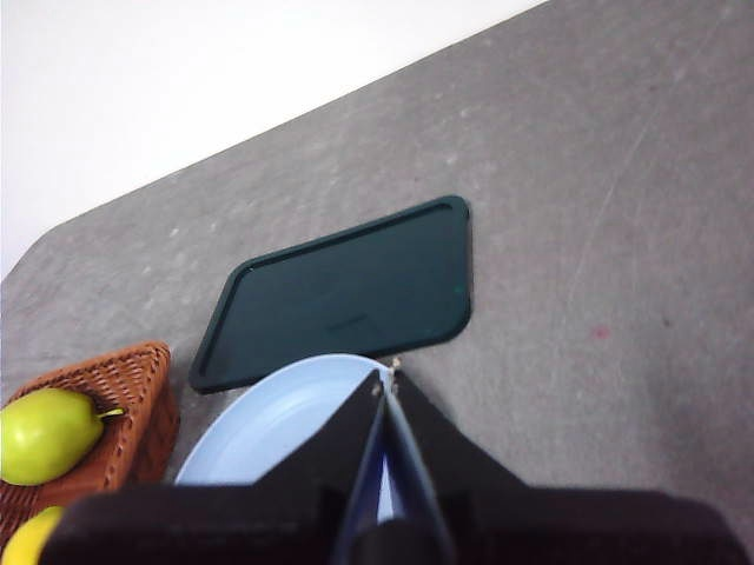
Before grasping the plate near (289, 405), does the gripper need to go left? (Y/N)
Y.
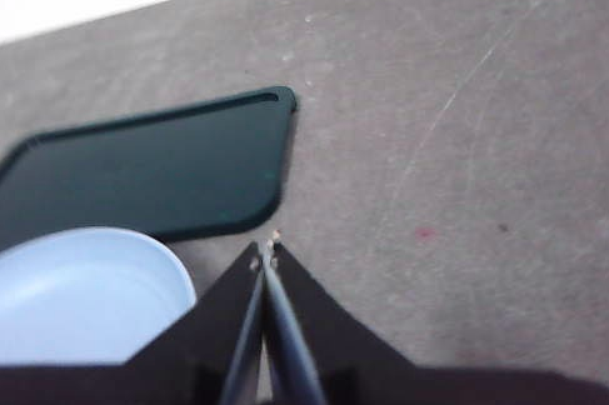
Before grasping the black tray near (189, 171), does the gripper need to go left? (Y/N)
Y.
